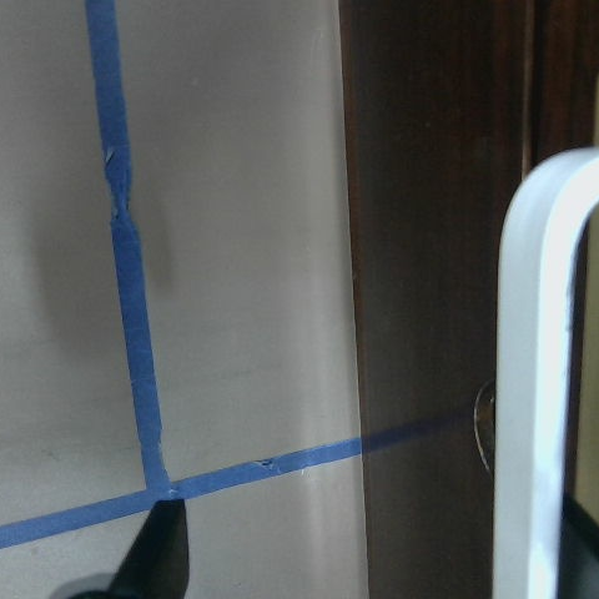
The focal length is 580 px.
The straight-line distance between the gripper tips and the white handle is 9.9 cm.
